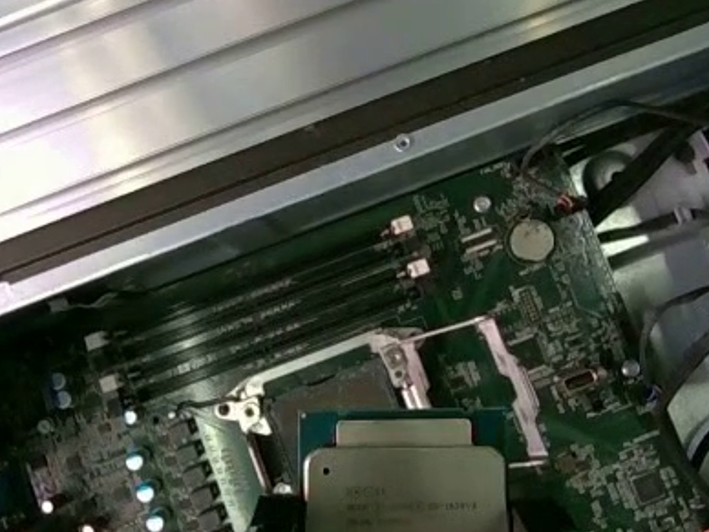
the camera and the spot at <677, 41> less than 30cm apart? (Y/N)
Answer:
Y.
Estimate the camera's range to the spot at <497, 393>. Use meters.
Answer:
About 0.336m.
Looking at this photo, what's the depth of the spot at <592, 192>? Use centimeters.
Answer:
About 35.4cm.
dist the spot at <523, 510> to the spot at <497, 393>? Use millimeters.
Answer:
About 197mm.
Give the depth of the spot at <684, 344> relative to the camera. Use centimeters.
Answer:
About 34.6cm.
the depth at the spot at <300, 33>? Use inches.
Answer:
About 14.6in.
